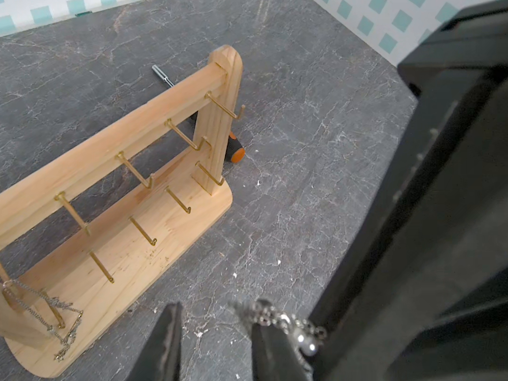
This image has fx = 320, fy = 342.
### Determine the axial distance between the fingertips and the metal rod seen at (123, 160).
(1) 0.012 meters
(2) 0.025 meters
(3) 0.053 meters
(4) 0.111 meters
(4) 0.111 meters

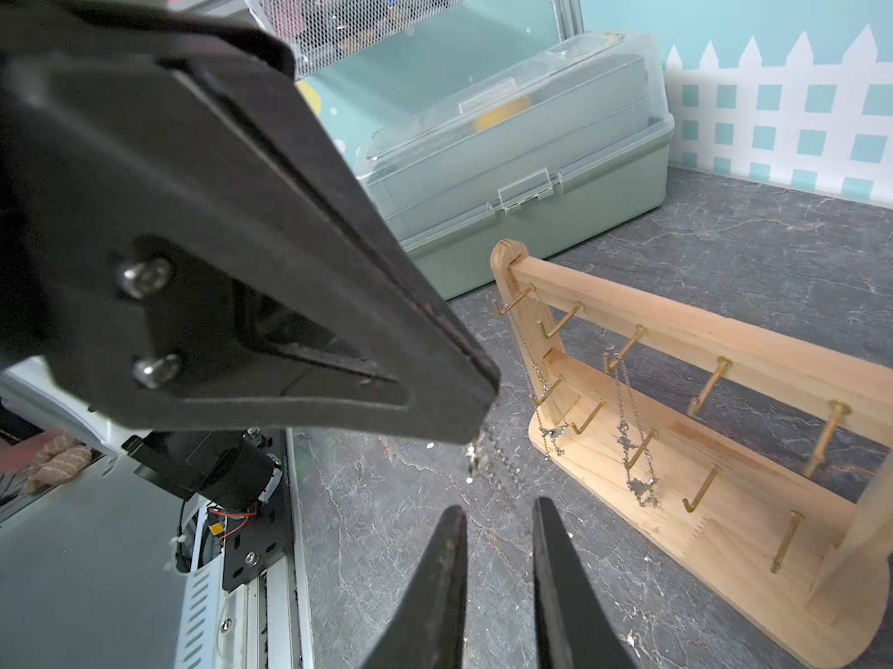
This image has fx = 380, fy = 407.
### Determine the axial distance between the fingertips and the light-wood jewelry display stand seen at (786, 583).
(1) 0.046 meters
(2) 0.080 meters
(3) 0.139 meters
(2) 0.080 meters

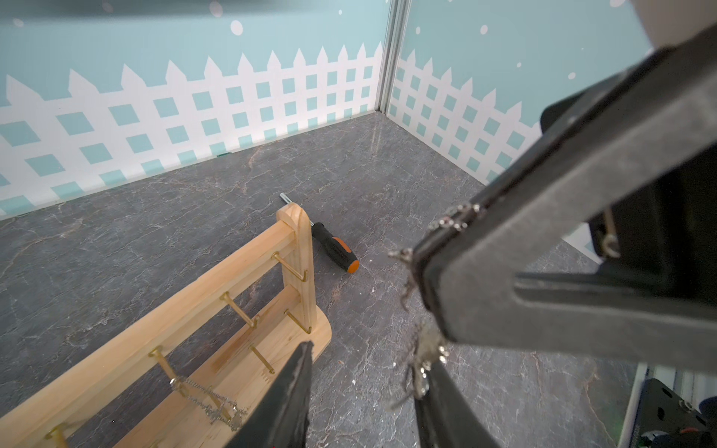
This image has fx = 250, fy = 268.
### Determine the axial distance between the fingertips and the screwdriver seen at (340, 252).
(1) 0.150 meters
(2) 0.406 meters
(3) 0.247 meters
(3) 0.247 meters

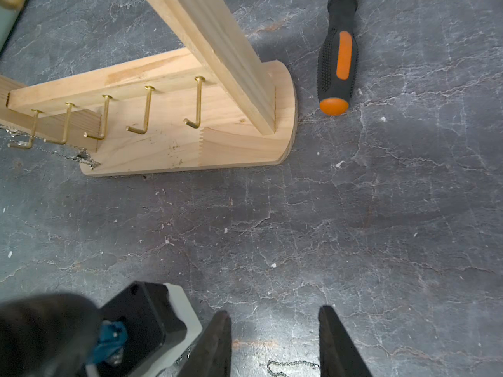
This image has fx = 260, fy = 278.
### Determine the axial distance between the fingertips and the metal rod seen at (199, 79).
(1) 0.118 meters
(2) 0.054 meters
(1) 0.118 meters

